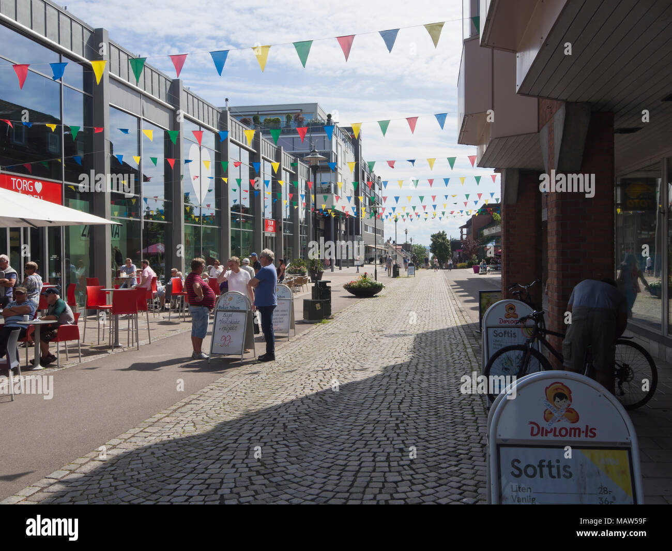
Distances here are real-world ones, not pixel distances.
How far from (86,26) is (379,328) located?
39.1ft

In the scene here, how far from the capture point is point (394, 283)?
37.5 metres

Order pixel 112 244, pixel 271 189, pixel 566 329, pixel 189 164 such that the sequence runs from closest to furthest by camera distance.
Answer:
pixel 566 329
pixel 112 244
pixel 189 164
pixel 271 189

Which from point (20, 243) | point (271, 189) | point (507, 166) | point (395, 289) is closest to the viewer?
point (507, 166)

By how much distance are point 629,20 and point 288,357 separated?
7.47 meters

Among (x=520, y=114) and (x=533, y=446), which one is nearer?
(x=533, y=446)

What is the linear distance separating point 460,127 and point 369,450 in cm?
672

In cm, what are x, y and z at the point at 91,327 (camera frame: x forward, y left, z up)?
(1413, 613, -131)

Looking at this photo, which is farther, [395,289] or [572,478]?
[395,289]

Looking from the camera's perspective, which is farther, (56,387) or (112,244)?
(112,244)

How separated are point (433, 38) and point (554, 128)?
3.47 m

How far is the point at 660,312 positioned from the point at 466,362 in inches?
141

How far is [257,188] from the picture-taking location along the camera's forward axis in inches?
1325

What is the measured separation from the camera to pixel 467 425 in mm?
5824

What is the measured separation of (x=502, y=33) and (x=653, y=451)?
172 inches

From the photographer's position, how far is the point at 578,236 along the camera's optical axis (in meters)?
6.17

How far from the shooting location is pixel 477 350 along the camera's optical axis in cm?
1048

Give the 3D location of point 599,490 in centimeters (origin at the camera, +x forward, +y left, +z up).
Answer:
(281, -131, -107)

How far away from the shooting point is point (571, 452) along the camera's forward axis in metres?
2.86

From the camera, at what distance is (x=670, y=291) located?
9.46 metres

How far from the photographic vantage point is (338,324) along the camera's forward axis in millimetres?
15062

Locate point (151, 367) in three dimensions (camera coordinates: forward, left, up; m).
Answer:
(9.19, 3.00, -1.49)
